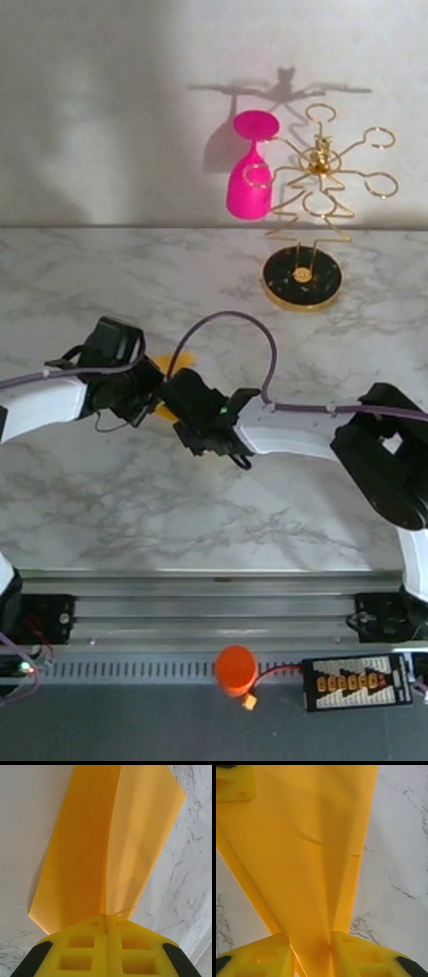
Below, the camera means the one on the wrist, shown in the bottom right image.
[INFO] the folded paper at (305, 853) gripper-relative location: 0.6 cm to the left; 4.0 cm up; 2.5 cm forward.
